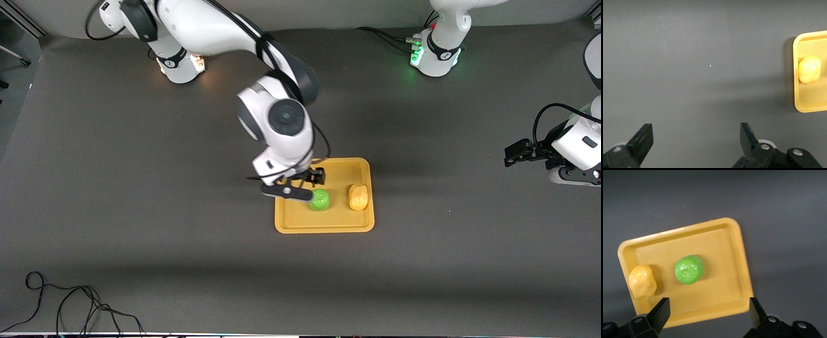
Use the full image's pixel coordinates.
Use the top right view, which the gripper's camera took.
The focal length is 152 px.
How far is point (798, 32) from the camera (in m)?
0.501
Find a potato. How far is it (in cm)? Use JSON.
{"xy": [809, 69], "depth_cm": 46.9}
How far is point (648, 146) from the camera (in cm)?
14.1
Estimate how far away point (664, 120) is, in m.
0.547
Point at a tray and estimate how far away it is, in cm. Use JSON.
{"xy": [811, 99], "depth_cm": 53.3}
